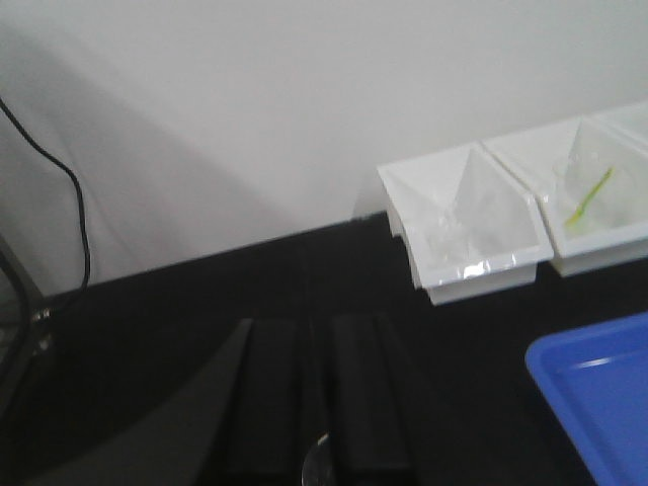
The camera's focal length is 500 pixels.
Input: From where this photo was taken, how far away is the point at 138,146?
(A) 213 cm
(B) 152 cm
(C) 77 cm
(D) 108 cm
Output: (C)
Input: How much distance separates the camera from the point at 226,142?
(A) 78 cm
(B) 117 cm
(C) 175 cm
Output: (A)
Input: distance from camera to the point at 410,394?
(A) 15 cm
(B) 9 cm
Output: (B)
